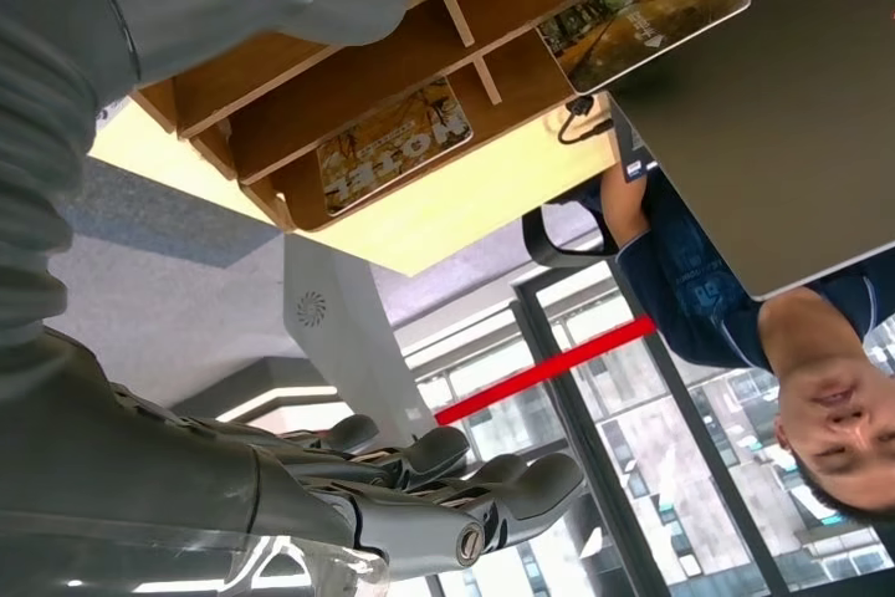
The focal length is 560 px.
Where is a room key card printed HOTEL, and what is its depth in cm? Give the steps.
Position in the image: (415, 129)
Edge pixels: (322, 183), (459, 105)
Span in pixels = sqrt((459 - 322)^2 + (183 - 105)^2) = 158 px
True span: about 5.5 cm
Distance = focal length * true span / span in pixels = 560 * 5.5 / 158 = 19.5 cm
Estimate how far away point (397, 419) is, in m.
1.404
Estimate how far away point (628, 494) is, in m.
3.424
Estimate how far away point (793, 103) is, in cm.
37.0
